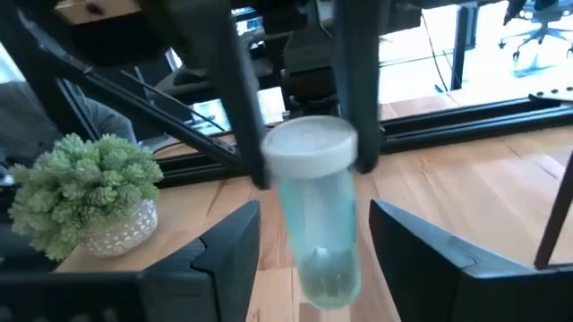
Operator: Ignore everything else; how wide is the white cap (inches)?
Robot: ~1.0 inches.
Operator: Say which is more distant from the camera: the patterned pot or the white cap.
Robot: The patterned pot.
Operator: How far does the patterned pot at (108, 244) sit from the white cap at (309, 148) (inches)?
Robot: ~13.8 inches.
